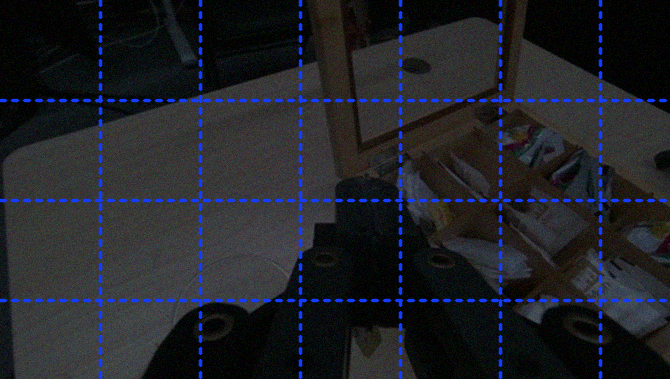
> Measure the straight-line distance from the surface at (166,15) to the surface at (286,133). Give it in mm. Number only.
1845
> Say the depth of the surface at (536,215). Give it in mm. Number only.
301
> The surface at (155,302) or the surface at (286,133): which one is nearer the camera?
surface at (155,302)
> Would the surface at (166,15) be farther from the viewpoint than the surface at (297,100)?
yes
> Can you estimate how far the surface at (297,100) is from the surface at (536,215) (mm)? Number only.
327
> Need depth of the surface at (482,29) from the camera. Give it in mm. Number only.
325
